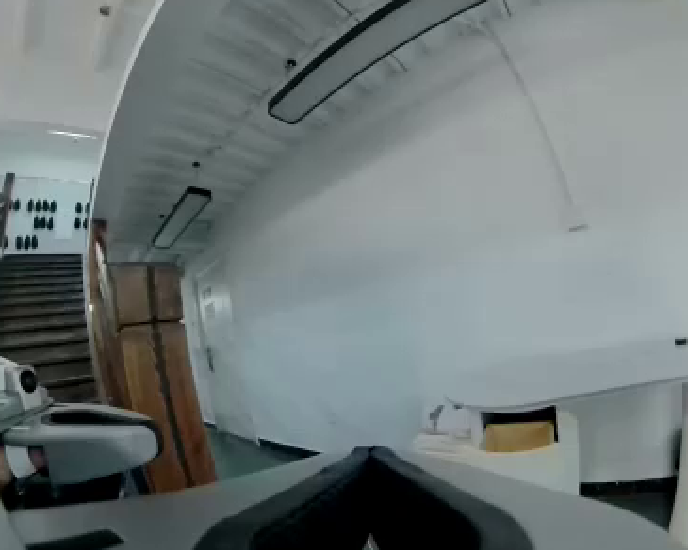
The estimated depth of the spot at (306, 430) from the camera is seven feet.
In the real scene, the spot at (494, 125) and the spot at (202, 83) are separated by six feet, point to point.
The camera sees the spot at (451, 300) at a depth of five feet.
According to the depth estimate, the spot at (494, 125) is four feet from the camera.
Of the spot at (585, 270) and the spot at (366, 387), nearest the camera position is the spot at (585, 270).
